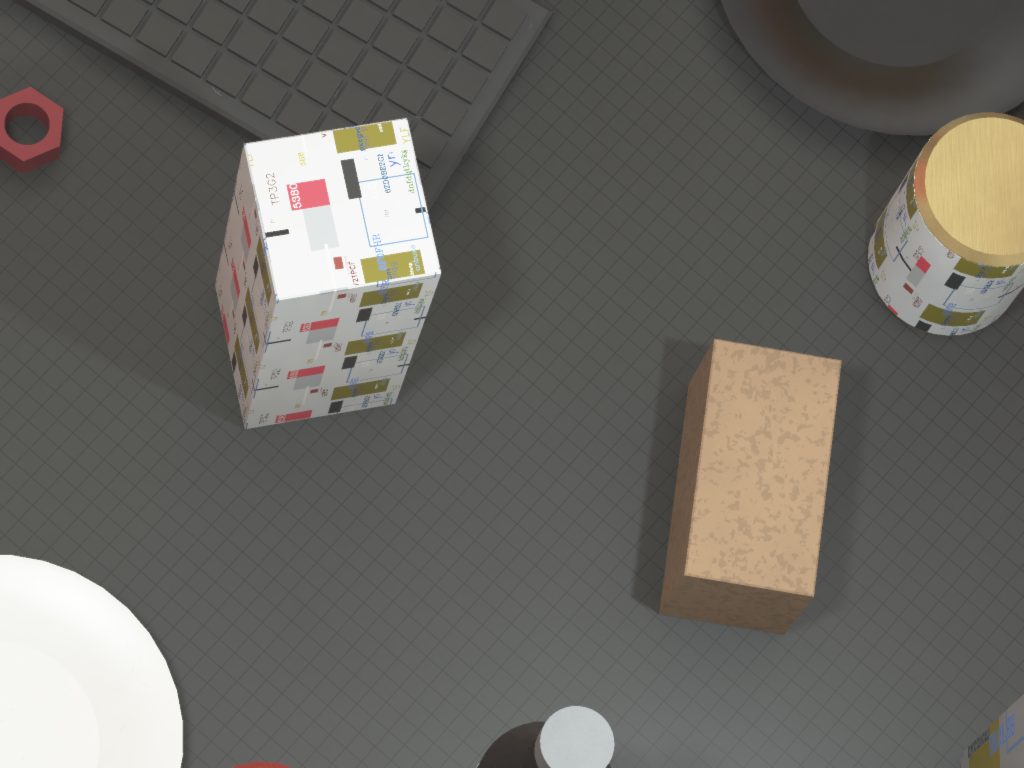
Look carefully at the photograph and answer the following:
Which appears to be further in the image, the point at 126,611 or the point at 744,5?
the point at 744,5

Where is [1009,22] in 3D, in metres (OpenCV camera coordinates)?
(0.240, -0.174, 2.114)

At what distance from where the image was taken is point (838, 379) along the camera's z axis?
6.501 feet

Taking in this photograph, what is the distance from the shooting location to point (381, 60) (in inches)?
80.98

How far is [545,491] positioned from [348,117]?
198 mm

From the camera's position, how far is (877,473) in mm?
2046

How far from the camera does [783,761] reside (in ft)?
6.56

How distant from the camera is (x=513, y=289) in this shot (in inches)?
80.69

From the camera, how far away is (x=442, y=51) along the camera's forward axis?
2.06m

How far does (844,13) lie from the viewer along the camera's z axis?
210.9 centimetres

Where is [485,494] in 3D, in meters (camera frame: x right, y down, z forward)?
(-0.012, 0.051, 2.018)

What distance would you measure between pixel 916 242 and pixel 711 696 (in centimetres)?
22.7

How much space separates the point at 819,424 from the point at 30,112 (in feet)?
1.30

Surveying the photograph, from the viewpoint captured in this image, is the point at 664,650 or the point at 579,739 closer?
the point at 579,739

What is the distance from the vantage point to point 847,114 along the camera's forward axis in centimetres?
208.0

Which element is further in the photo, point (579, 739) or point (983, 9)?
point (983, 9)

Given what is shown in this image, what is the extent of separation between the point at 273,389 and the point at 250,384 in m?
0.01
